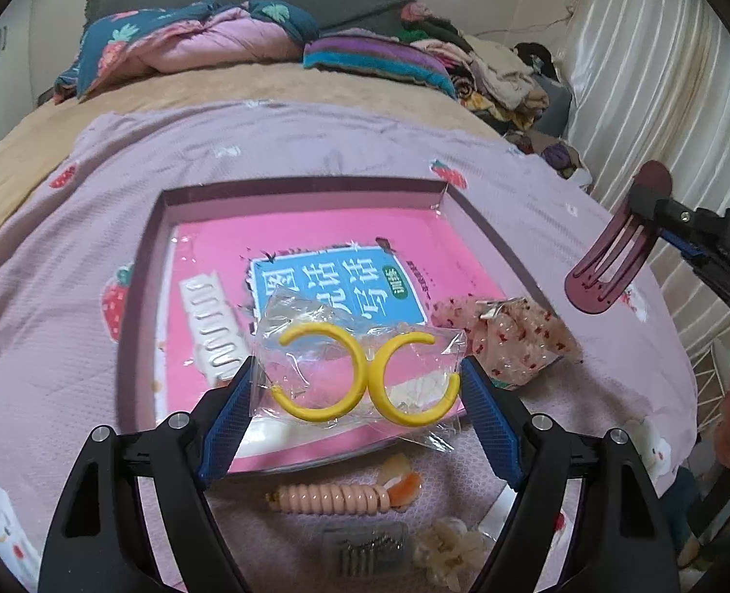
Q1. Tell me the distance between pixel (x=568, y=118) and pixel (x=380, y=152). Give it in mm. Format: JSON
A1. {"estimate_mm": 1813}

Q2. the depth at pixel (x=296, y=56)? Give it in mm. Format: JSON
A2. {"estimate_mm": 880}

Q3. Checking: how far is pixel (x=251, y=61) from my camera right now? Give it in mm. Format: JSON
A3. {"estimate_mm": 827}

